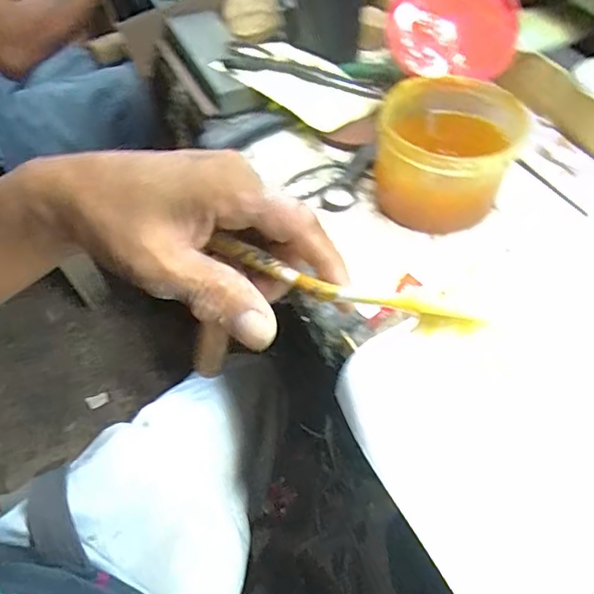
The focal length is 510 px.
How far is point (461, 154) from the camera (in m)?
0.395
